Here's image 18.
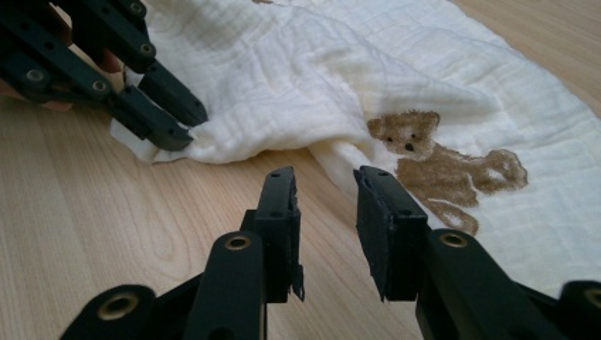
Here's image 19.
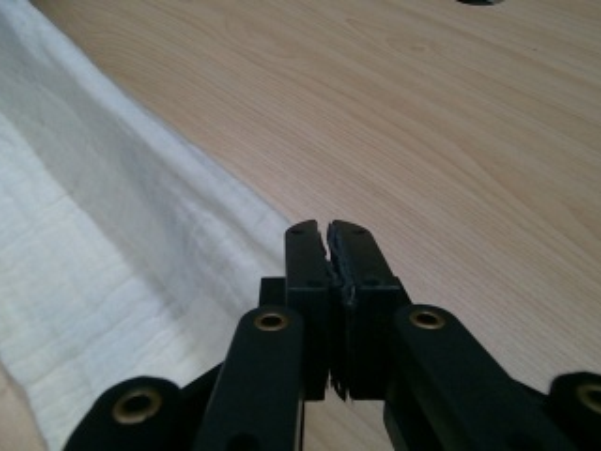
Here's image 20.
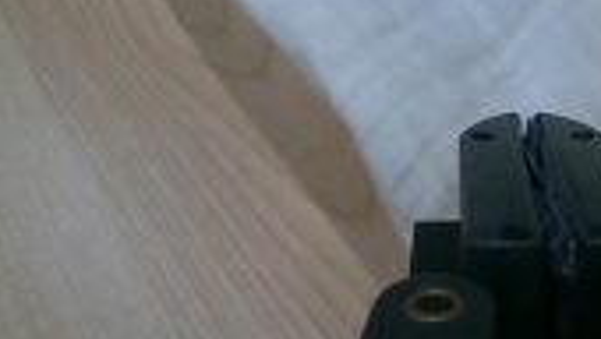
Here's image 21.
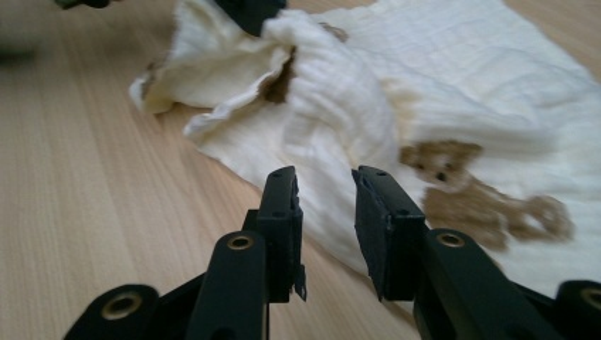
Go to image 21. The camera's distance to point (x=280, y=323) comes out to thirteen centimetres.
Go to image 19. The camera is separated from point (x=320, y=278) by eight centimetres.
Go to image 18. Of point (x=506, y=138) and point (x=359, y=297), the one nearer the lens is point (x=359, y=297).
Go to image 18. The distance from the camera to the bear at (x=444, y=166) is sixteen centimetres.
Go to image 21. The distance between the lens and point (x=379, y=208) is eight centimetres.
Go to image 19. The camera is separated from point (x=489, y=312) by seventeen centimetres.
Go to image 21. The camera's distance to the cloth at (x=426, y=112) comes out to sixteen centimetres.
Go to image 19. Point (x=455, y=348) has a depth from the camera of six centimetres.
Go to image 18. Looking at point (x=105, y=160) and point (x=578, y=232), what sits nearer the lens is point (x=578, y=232).
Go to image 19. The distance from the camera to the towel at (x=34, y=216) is twenty centimetres.
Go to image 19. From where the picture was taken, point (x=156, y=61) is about twenty-eight centimetres away.
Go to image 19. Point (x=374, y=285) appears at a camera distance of eight centimetres.
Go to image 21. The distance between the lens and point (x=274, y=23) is seventeen centimetres.
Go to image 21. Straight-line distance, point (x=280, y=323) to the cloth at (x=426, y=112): twelve centimetres.
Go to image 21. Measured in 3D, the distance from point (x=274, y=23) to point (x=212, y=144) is eight centimetres.
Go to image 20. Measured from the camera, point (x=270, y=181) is fourteen centimetres away.
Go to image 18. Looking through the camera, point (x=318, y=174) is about sixteen centimetres away.
